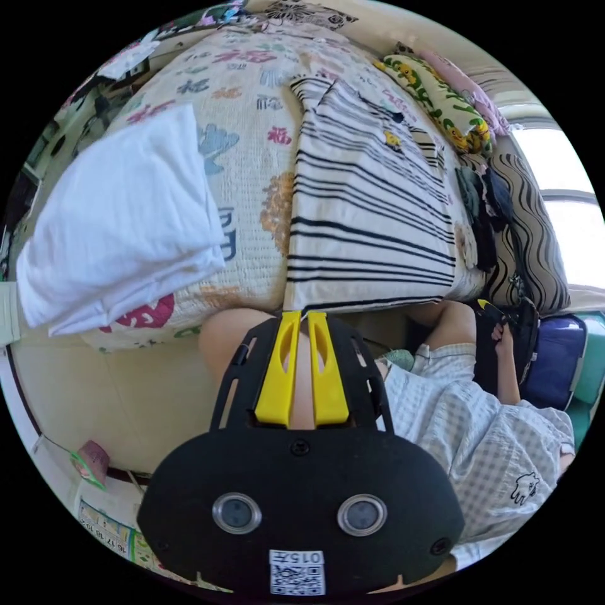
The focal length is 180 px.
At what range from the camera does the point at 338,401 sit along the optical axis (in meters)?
0.066

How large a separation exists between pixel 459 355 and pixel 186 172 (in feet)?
2.008

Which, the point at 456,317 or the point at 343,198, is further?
the point at 456,317

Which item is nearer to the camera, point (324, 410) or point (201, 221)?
point (324, 410)

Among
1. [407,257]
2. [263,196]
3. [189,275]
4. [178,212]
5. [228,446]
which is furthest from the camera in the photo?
[407,257]

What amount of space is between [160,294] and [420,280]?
20.93 inches

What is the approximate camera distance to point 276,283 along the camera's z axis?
25.1 cm

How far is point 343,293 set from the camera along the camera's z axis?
0.313 m

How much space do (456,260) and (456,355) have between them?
0.342m

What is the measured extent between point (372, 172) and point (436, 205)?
295mm

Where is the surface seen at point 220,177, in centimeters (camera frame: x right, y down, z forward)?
(-12.7, -19.8, 20.3)

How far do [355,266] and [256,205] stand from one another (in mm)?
192

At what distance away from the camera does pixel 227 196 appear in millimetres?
210

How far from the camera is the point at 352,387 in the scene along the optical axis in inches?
2.80

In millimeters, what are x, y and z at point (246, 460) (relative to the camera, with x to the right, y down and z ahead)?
(-18, 47, 41)

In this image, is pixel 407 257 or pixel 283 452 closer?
pixel 283 452

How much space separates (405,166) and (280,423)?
605mm

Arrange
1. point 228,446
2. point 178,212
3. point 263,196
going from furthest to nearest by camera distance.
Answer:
1. point 263,196
2. point 178,212
3. point 228,446

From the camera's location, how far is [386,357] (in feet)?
1.205

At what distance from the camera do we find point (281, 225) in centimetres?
24.2

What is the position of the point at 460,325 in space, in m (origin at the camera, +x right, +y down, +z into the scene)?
(0.477, 0.049, 0.416)

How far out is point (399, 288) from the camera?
0.376 meters

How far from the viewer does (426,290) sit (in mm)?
432
